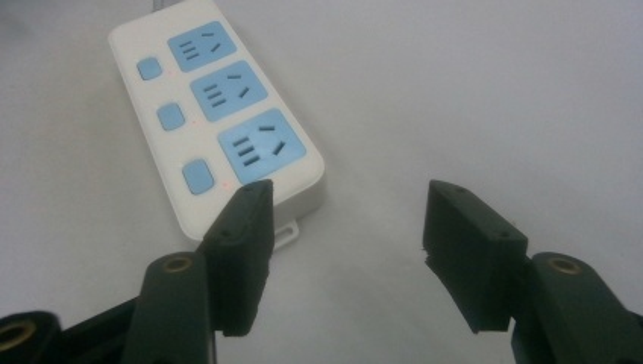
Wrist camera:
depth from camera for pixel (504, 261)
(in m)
Roughly 0.07 m.
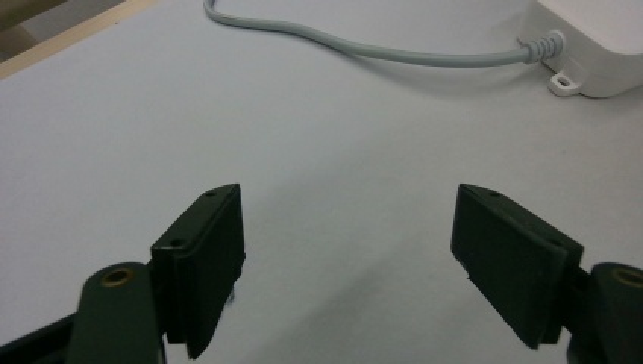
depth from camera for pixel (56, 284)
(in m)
Roughly 0.17 m.
